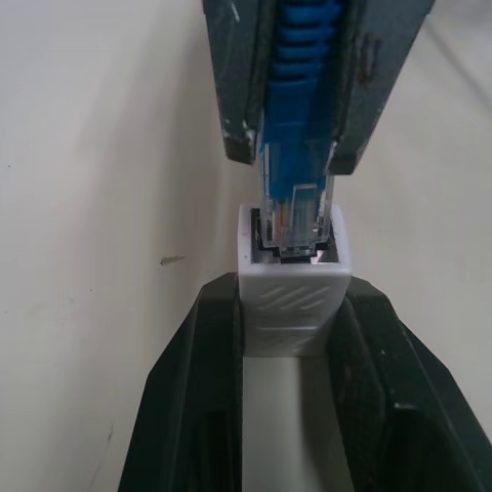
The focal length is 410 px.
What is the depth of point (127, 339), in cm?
9.9
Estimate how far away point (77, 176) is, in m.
0.137
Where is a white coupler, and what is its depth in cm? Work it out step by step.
Position in the image: (294, 297)
Edge pixels: (238, 281), (350, 280)
Apparent size = sqrt((350 - 238)^2 + (281 - 280)^2) = 112 px
Actual size ≈ 2.0 cm
Distance from the camera = focal length * actual size / apparent size = 410 * 2.0 / 112 = 7.3 cm
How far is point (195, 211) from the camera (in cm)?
12.7
